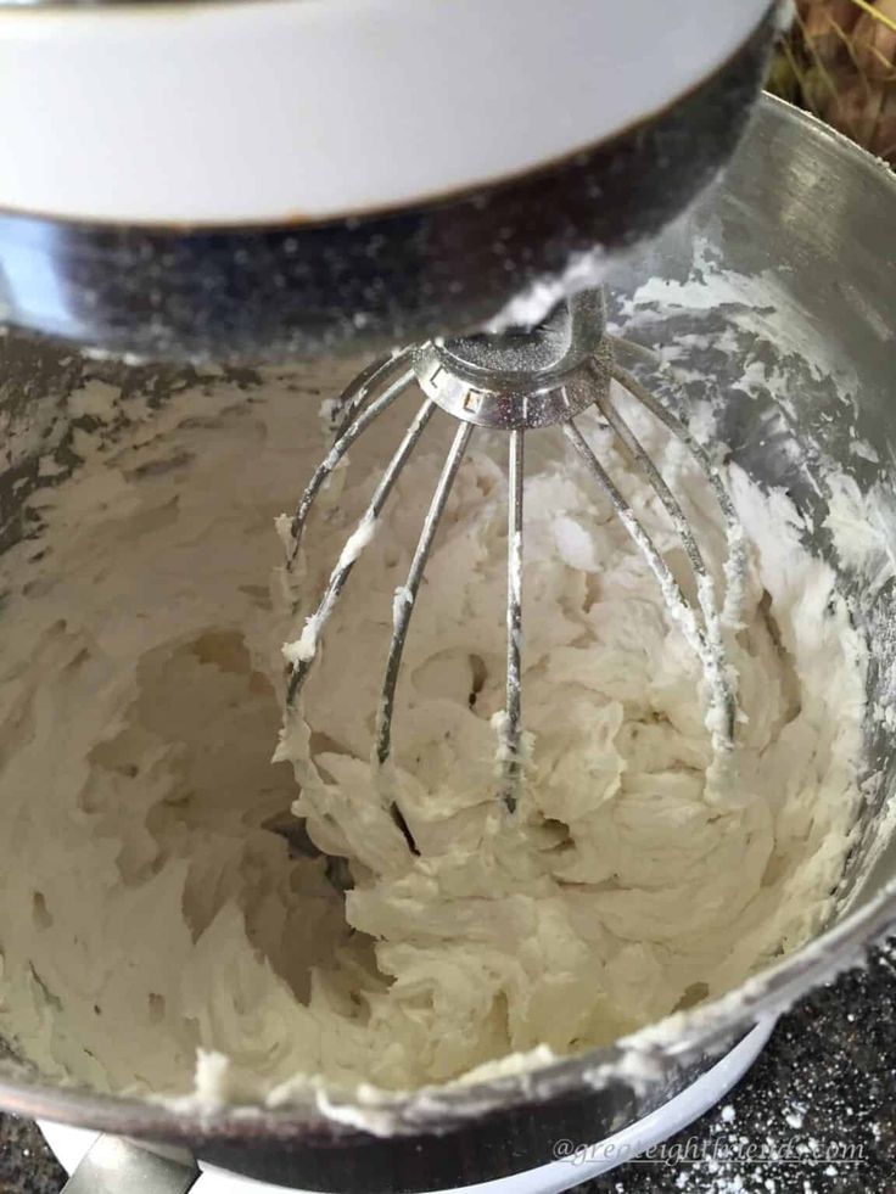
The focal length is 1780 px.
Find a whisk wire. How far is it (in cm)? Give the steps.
Location: (515, 631)
Endpoints: (511, 809), (515, 433)
Apparent size = sqrt((515 - 511)^2 + (809 - 433)^2) = 376 px
Actual size: about 8.6 cm
Distance from the camera = focal length * actual size / apparent size = 1780 * 8.6 / 376 = 40.7 cm
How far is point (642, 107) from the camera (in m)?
0.27
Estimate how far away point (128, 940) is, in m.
0.45
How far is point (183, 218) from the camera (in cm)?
26.1
